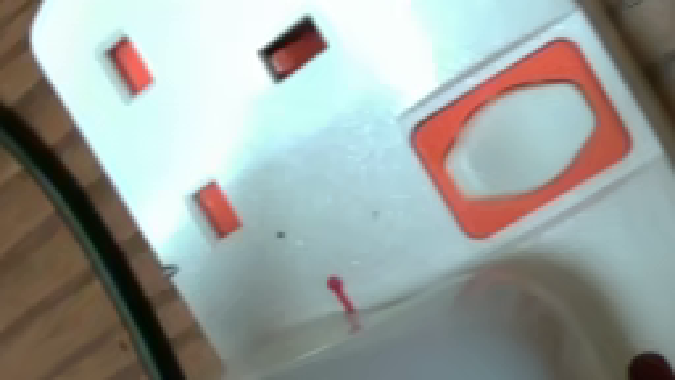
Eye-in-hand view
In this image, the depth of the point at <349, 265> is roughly 11 cm.
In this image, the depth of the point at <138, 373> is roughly 16 cm.
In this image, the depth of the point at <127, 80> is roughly 12 cm.
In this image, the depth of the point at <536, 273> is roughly 10 cm.
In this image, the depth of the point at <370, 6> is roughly 10 cm.
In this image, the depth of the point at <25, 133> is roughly 16 cm.
